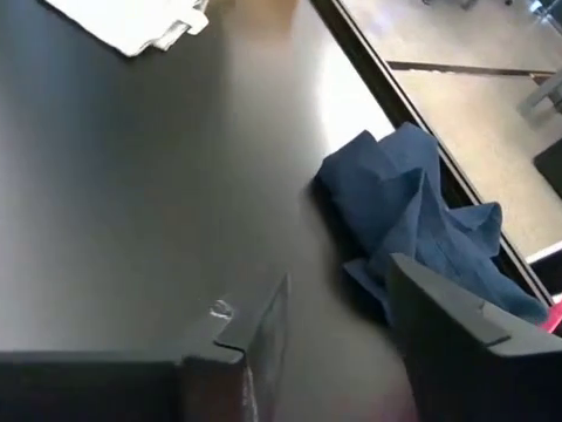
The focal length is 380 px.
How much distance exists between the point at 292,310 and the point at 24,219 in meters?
0.175

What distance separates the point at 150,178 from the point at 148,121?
0.055 meters

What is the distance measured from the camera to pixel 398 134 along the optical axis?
1.241 ft

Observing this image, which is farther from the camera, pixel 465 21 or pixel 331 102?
pixel 465 21

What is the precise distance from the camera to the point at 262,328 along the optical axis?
0.221 feet

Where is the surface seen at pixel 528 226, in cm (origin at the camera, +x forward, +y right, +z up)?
(190.8, 131.0, -8.4)

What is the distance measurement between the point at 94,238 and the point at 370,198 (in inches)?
7.80

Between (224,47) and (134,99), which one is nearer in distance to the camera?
(134,99)

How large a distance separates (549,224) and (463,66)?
4.202ft

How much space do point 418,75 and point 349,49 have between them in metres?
2.062

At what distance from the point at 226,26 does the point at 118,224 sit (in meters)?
0.259

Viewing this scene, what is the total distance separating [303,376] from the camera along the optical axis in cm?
24.8

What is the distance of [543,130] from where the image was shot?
2.597 metres

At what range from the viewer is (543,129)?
102.72 inches

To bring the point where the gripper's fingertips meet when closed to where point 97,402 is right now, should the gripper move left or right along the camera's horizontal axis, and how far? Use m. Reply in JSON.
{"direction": "left", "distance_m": 0.036}

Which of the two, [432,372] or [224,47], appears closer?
[432,372]

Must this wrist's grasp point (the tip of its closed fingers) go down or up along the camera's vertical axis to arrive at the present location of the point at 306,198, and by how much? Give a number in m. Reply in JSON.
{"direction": "up", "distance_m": 0.028}

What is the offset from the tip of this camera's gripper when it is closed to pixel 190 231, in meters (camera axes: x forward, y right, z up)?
(0.163, -0.082, 0.004)

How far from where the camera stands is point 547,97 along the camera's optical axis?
2.591 metres

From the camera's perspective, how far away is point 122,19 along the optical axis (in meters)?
0.344

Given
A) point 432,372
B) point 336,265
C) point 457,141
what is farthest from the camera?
point 457,141

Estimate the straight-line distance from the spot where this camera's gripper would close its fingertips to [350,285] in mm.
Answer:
197

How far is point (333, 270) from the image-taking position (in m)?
0.298

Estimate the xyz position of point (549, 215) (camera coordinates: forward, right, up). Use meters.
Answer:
(2.048, 1.535, -0.024)

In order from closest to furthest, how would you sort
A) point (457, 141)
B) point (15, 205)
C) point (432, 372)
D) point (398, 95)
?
point (432, 372) < point (15, 205) < point (398, 95) < point (457, 141)

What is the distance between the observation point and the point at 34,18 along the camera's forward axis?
318 mm

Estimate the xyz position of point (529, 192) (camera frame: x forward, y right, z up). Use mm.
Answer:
(2085, 1439, 105)
